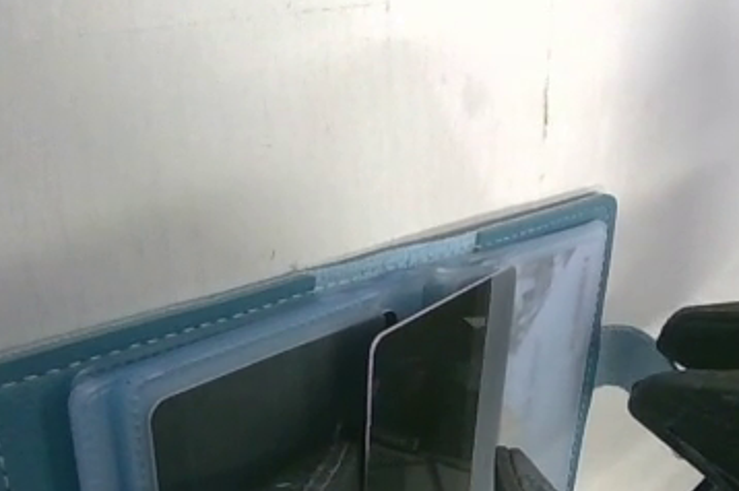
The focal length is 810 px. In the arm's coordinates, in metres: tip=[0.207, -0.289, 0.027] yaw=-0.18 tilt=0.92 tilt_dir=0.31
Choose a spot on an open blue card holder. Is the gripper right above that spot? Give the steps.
Open blue card holder: pixel (36, 463)
Where the gripper would land: (386, 436)
Gap right in the image ~ -0.059 m
Gap up in the image ~ 0.021 m (measured parallel to the ground, though from here the point appears below the landing spot)
Image right, in the arm's axes = (cos(yaw), sin(yaw)) = (cos(-0.18), sin(-0.18)) = (0.984, -0.179)
Image up, in the arm's axes = (-sin(yaw), cos(yaw)) = (0.179, 0.984)
Move = gap right * image right + gap up * image up = -0.059 * (0.984, -0.179) + 0.021 * (0.179, 0.984) = (-0.054, 0.031) m
Target = tip + move = (0.207, -0.289) + (-0.054, 0.031) = (0.153, -0.258) m
Distance to move = sqrt((-0.054)**2 + 0.031**2) = 0.062 m
Lined up (within 0.02 m)? 0.062 >= 0.02, so no
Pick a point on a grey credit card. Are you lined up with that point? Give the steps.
Grey credit card: pixel (438, 382)
Where the gripper would land: (386, 436)
Gap right in the image ~ 0.017 m
Gap up in the image ~ 0.004 m
Image right, in the arm's axes = (cos(yaw), sin(yaw)) = (cos(-0.18), sin(-0.18)) = (0.984, -0.179)
Image up, in the arm's axes = (-sin(yaw), cos(yaw)) = (0.179, 0.984)
Move = gap right * image right + gap up * image up = 0.017 * (0.984, -0.179) + 0.004 * (0.179, 0.984) = (0.017, 0.001) m
Target = tip + move = (0.207, -0.289) + (0.017, 0.001) = (0.224, -0.288) m
Distance to move = sqrt(0.017**2 + 0.001**2) = 0.017 m
Lined up (within 0.02 m)? 0.017 < 0.02, so yes
